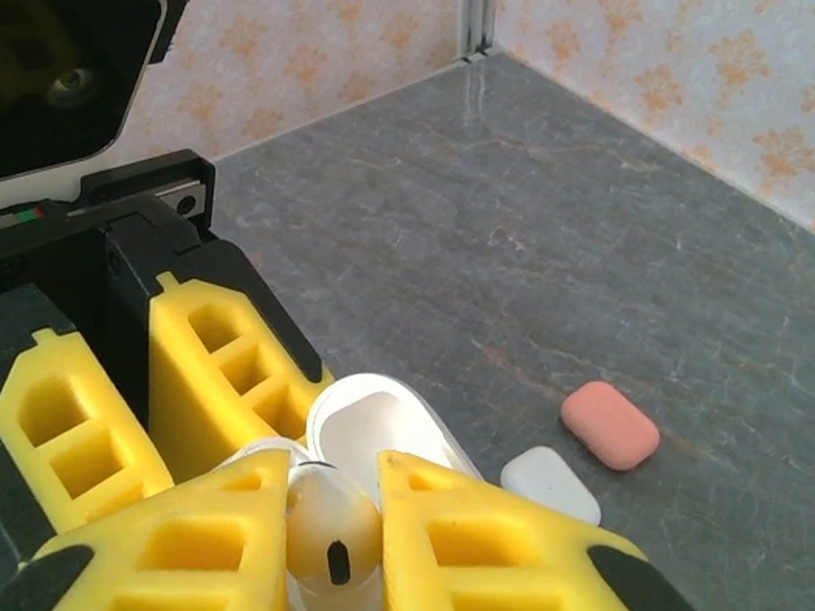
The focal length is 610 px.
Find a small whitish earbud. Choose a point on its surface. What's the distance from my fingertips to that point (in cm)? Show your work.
Where the fingertips would meet: pixel (340, 480), depth ≈ 9.3 cm
Small whitish earbud: pixel (333, 520), depth ≈ 8.3 cm
Ahead = object depth − fingertip depth = 8.3 − 9.3 = -1.0 cm
Right of the fingertips ≈ -0.1 cm
Down from the fingertips ≈ 0.1 cm
Distance = √(ahead² + right² + down²) = √((-1.0)² + (-0.1)² + 0.1²) = 1.0 cm
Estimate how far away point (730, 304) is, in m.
0.482
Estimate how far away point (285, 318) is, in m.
0.134
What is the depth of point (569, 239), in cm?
55.3
